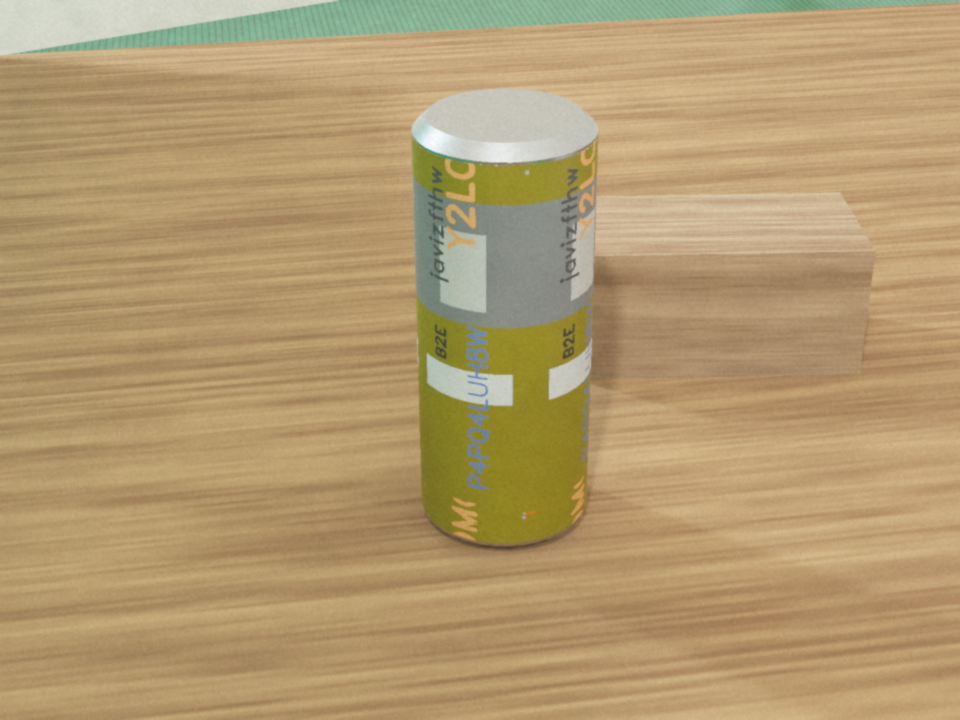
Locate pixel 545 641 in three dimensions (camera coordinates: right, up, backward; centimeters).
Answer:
(1.9, -8.1, -44.3)

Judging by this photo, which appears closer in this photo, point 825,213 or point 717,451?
point 717,451

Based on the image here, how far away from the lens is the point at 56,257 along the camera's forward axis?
0.67 m

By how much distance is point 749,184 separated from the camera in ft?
2.44

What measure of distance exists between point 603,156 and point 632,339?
0.23 meters

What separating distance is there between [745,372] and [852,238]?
6.3 centimetres

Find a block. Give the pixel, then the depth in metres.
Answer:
[729,286], 0.560 metres

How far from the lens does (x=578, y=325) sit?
453mm

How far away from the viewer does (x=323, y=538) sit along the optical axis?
1.602 ft

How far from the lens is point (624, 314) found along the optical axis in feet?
1.85

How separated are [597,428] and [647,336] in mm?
45

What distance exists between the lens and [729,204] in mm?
593

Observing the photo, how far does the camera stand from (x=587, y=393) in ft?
1.55

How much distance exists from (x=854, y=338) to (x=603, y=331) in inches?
3.66

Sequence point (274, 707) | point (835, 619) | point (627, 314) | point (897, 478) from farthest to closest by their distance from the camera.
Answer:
point (627, 314) → point (897, 478) → point (835, 619) → point (274, 707)

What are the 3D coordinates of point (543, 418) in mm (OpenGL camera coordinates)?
(19, -17, -458)

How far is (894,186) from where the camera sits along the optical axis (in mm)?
739

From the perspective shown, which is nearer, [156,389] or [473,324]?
[473,324]
